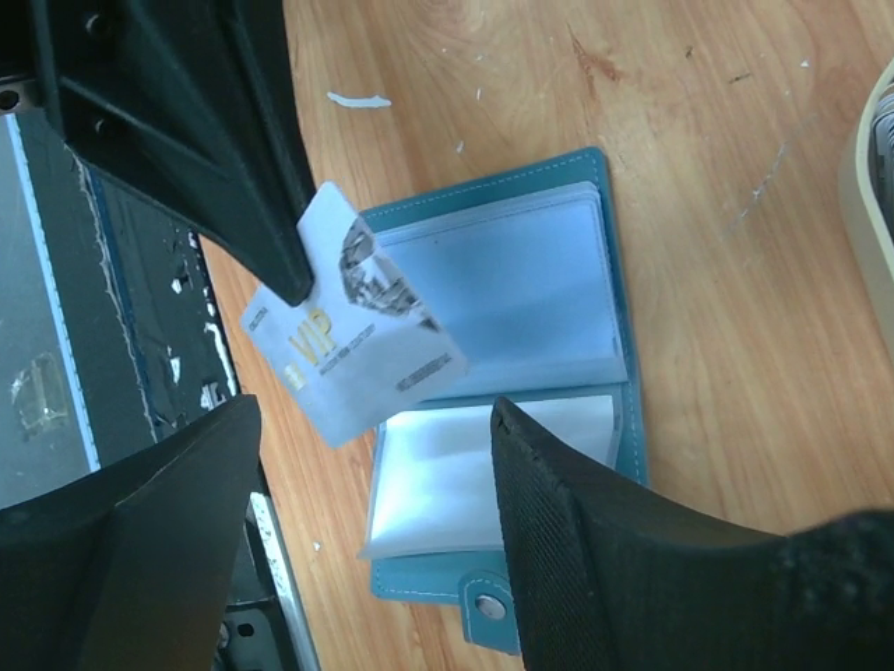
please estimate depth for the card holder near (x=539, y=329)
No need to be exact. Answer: 21 centimetres.
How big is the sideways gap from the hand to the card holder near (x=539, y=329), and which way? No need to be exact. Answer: 6 centimetres to the right.
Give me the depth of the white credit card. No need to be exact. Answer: 15 centimetres.
